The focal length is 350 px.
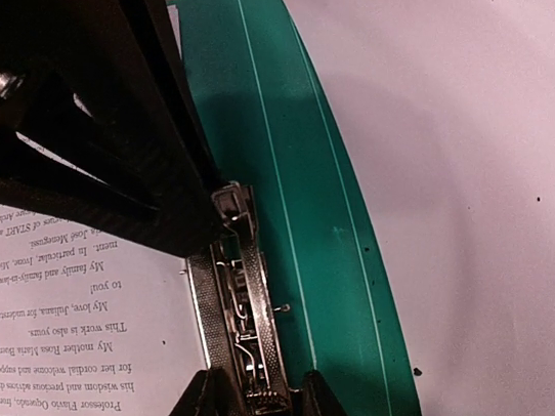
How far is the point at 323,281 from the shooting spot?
103 millimetres

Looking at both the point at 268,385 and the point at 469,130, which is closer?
the point at 268,385

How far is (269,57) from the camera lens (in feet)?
0.42

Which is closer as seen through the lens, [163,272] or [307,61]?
[163,272]

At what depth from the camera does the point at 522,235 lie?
0.354ft

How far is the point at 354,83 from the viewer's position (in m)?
0.12

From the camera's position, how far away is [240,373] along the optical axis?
89 millimetres

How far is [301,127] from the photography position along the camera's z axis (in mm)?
119

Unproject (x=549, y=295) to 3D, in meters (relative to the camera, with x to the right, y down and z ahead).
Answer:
(0.101, 0.032, 0.100)

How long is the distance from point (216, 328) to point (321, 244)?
40 mm

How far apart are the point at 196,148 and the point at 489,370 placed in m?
0.12

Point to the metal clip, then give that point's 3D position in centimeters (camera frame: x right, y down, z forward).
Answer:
(242, 310), at (-1.0, 2.9, 9.5)

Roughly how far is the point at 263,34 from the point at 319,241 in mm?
88

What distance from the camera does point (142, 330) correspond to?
95mm

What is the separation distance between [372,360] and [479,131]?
95 mm

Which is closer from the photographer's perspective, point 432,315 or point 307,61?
point 432,315

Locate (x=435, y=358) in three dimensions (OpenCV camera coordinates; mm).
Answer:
(50, 46, 95)

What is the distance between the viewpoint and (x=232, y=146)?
0.383 feet
